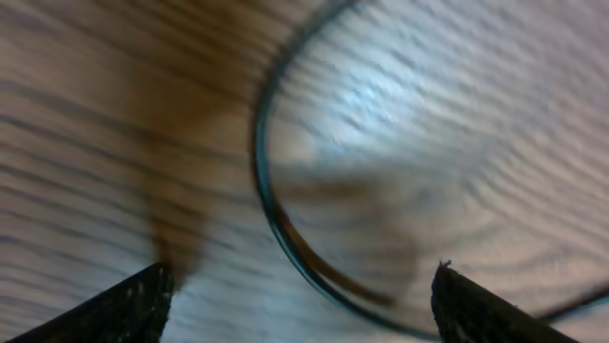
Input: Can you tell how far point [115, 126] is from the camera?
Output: 8.3 cm.
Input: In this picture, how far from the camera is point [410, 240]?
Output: 10.4 cm.
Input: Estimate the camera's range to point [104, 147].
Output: 8.5 cm.
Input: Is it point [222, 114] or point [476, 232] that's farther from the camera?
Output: Point [476, 232].
